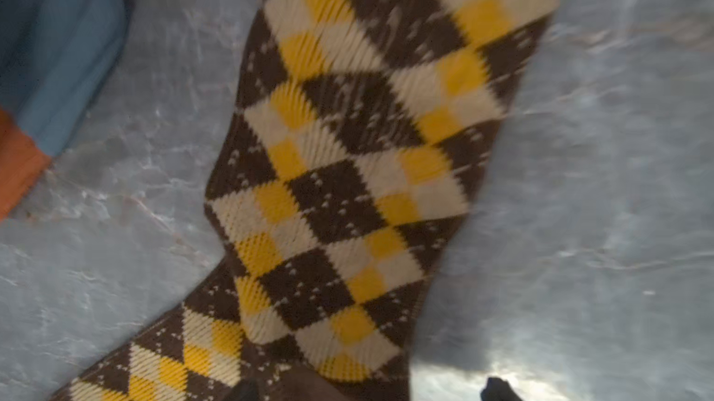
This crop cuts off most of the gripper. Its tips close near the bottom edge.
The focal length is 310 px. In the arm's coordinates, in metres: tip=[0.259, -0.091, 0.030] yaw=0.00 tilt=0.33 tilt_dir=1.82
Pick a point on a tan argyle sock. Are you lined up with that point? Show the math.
Tan argyle sock: at (394, 37)
Where the gripper would land: (365, 375)
Error right in the image ≈ 0.009 m
Error up in the image ≈ 0.099 m
Image right, in the arm's axes = (cos(yaw), sin(yaw)) = (cos(0.00), sin(0.00)) = (1.000, 0.000)
Image up, in the arm's axes = (-sin(yaw), cos(yaw)) = (0.000, 1.000)
Move = error right · image right + error up · image up = 0.009 · (1.000, 0.000) + 0.099 · (0.000, 1.000) = (0.009, 0.099) m
Target = tip + move = (0.259, -0.091) + (0.009, 0.099) = (0.268, 0.008) m
Length of the move = √(0.009² + 0.099²) = 0.099 m
Lined up (within 0.02 m)? 0.099 ≥ 0.02, so no
